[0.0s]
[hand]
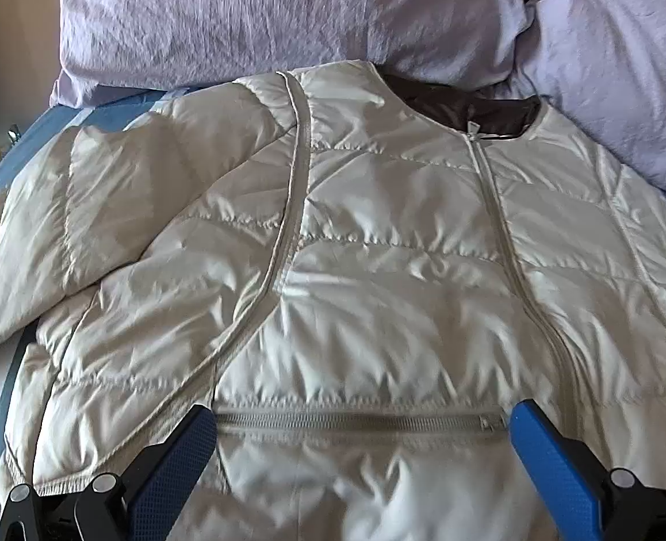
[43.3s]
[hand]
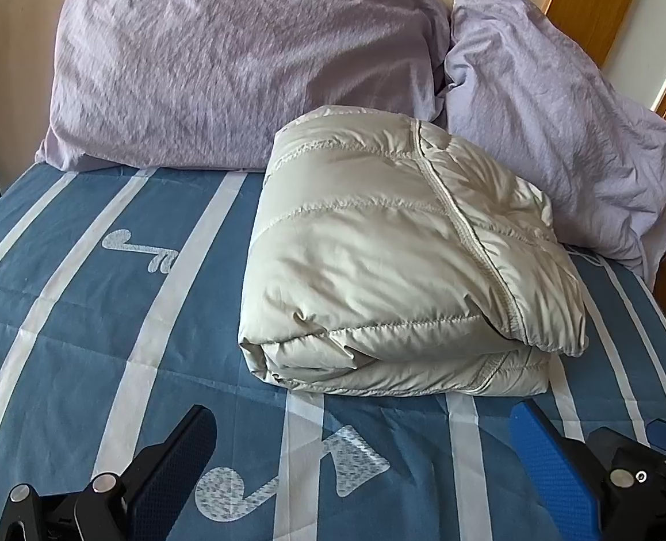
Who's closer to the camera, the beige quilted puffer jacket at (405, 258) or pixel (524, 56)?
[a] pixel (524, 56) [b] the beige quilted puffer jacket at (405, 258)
b
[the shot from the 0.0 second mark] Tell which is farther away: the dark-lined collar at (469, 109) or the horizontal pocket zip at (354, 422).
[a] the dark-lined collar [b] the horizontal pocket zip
a
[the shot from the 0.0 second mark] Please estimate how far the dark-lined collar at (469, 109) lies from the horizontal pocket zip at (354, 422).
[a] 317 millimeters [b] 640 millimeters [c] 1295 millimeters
a
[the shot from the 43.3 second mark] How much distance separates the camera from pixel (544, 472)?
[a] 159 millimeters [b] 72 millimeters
b
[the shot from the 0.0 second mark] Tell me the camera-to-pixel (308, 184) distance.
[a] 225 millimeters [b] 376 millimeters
a
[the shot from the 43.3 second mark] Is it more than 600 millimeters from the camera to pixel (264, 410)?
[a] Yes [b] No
b
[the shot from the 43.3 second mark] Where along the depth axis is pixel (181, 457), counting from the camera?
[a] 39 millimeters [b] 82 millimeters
b
